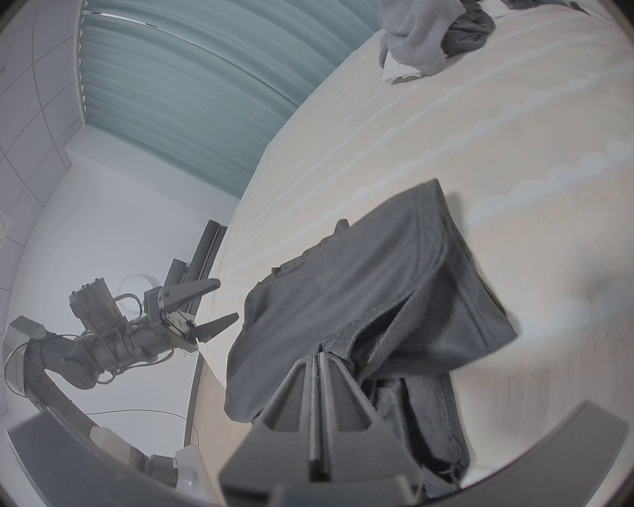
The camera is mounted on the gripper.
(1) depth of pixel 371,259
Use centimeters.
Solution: It's about 13.4 centimeters away.
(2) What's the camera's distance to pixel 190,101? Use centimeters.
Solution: About 124.6 centimeters.
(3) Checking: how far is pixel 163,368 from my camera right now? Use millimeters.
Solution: 1767 millimeters.
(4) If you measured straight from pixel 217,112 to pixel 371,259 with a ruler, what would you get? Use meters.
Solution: Just about 1.980 meters.
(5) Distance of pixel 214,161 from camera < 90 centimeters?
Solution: nope
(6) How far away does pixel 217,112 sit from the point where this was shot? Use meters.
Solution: Maybe 1.363 meters.
